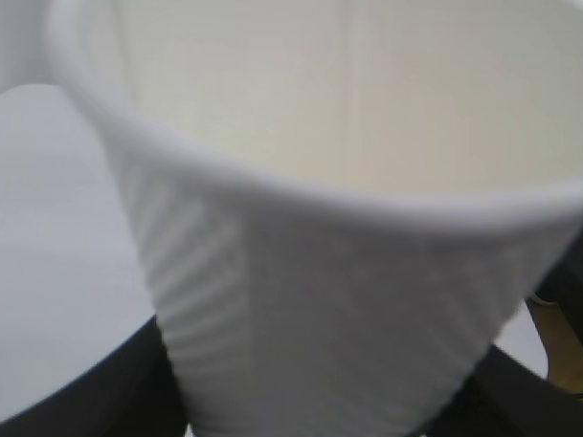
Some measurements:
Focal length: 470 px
Input: Between the point at <33, 89> and the point at <77, 307>, which is at greater depth? Reply in plain English.
Output: The point at <33, 89> is farther.
Input: Between the point at <40, 346> and the point at <43, 183>, which is at greater depth? Reply in plain English.
Output: The point at <43, 183> is farther.
Input: Between the point at <98, 184> and the point at <21, 100>, which is at greater depth? Reply in plain English.
Output: The point at <21, 100> is farther.
